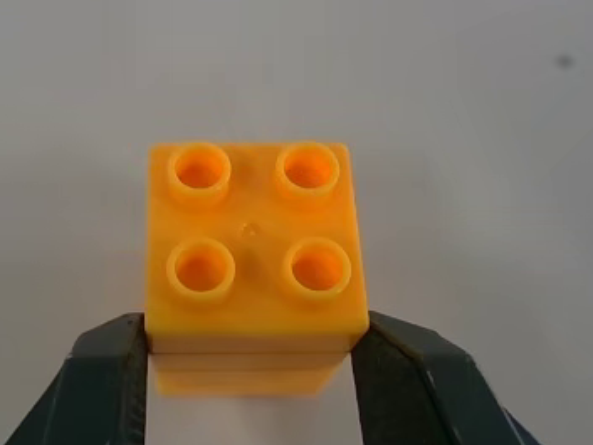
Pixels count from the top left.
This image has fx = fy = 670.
z offset the spot at pixel (570,81) from the spot at pixel (309,272)	6.9 cm
closer to camera (the spot at pixel (343,185) vs the spot at pixel (420,435))	The spot at pixel (420,435)
the spot at pixel (335,217) camera depth	9.9 cm
the spot at pixel (178,323) depth estimate	8.8 cm
